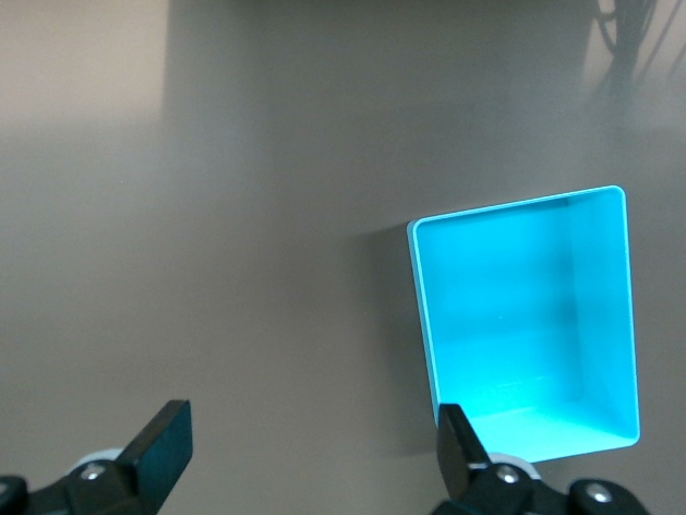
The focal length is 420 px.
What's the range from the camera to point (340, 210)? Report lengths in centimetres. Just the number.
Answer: 53.8
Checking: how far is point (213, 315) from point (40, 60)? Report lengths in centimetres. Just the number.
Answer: 37.4
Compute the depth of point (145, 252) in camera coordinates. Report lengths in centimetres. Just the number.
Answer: 54.1
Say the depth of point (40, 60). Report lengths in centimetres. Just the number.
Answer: 51.2
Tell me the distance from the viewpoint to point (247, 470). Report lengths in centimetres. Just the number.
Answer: 57.7
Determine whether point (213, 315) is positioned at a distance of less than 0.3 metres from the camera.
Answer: No.
